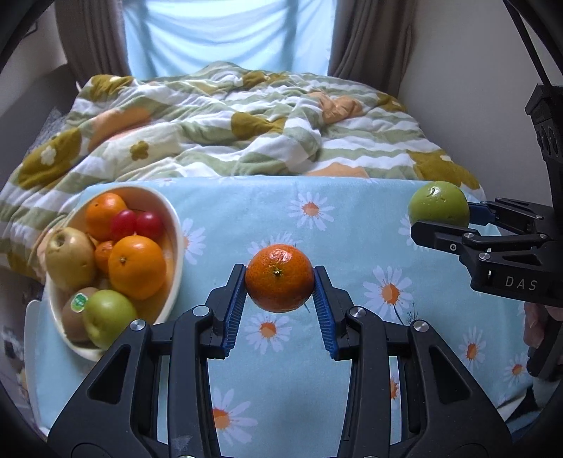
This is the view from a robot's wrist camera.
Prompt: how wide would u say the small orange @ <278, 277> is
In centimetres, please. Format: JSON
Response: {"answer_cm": 3.5}

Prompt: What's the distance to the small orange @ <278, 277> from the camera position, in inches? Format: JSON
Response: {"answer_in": 3.9}

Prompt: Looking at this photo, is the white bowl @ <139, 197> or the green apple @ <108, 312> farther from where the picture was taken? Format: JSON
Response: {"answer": "white bowl"}

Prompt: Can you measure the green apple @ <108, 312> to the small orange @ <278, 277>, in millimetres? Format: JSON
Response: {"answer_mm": 135}

